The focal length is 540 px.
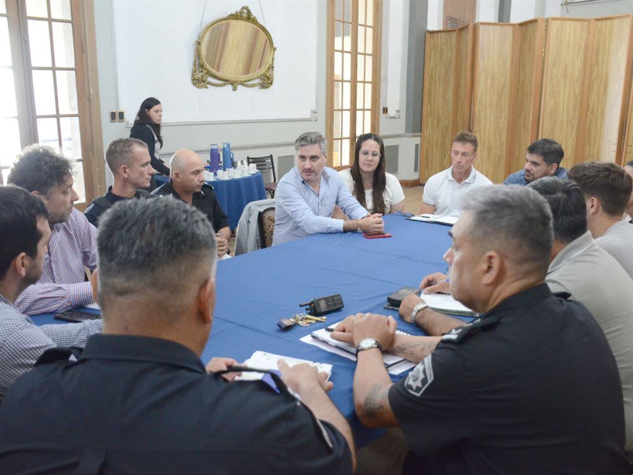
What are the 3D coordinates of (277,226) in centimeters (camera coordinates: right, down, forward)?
(-25, -7, 350)

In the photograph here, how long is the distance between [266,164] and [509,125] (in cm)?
359

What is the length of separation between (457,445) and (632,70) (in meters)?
7.32

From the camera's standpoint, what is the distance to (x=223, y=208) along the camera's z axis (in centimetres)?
504

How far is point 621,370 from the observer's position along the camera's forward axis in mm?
1466

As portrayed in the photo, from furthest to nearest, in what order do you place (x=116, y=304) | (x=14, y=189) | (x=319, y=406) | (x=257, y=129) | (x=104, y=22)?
(x=257, y=129), (x=104, y=22), (x=14, y=189), (x=319, y=406), (x=116, y=304)

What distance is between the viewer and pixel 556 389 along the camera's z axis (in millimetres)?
1078

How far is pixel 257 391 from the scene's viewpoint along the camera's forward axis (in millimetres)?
868

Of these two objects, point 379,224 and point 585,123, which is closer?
point 379,224

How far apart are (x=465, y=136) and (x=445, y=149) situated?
4864 millimetres

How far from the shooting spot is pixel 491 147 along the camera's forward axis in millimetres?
7898

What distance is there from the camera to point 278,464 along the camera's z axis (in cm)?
81

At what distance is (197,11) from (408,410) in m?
5.79

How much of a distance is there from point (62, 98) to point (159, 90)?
3.31 ft

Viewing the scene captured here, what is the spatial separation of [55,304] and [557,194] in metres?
1.73

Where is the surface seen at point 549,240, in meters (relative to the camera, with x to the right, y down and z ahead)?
(0.53, 0.01, 1.22)

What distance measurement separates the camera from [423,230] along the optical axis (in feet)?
10.9

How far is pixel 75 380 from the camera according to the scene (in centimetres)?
83

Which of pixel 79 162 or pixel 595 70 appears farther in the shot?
pixel 595 70

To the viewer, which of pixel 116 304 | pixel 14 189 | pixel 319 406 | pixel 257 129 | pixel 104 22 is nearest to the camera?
pixel 116 304

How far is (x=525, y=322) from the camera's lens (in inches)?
44.8

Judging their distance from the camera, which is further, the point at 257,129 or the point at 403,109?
the point at 403,109

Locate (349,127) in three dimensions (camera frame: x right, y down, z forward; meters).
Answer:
(0.51, -1.67, 8.23)
